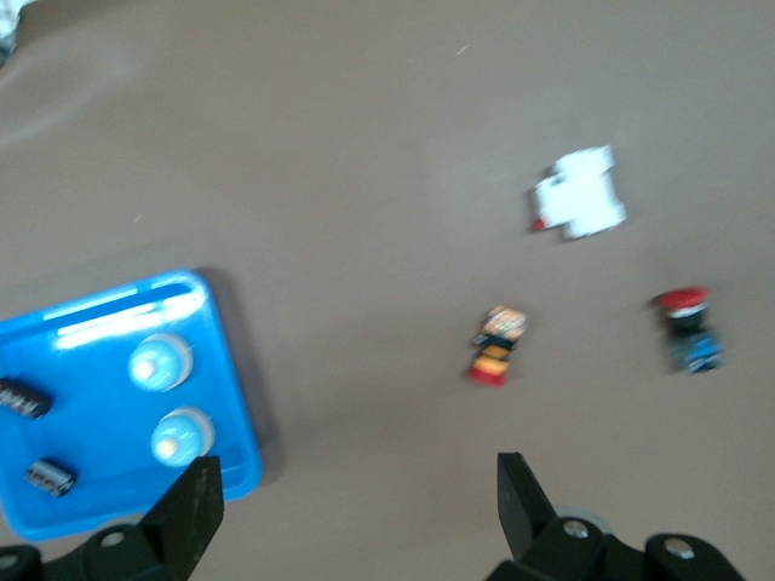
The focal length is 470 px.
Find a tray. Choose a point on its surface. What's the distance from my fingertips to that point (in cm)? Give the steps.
Where the fingertips would meet: at (359, 462), depth ≈ 16.4 cm
Tray: at (68, 350), depth ≈ 55.7 cm
Ahead = object depth − fingertip depth = 55.7 − 16.4 = 39.3 cm
Right of the fingertips ≈ -37.5 cm
Down from the fingertips ≈ 1.0 cm
Total distance = √(ahead² + right² + down²) = √(39.3² + (-37.5)² + 1.0²) = 54.3 cm
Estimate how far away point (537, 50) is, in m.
0.470
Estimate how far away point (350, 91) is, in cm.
49.5
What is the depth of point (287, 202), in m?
0.514
